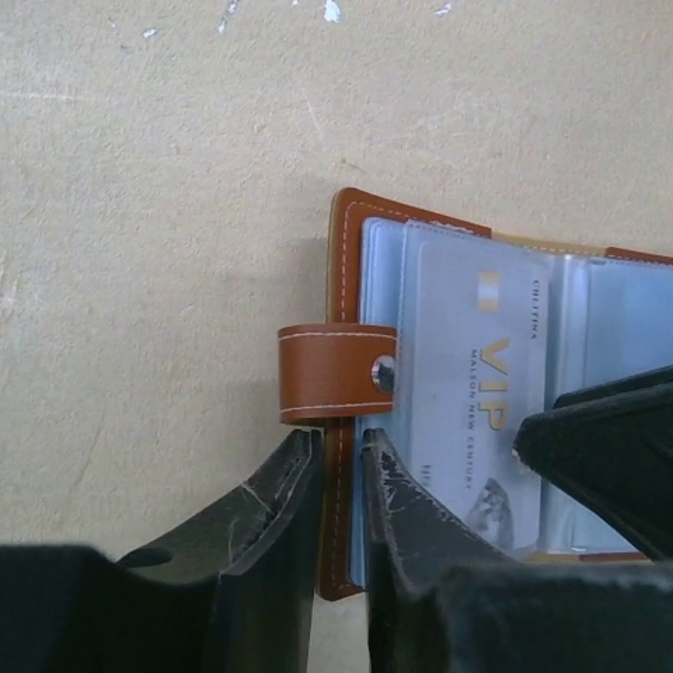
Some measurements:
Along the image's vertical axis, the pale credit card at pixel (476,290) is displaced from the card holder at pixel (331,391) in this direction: up.
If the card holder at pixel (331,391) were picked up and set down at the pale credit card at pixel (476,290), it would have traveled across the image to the right.
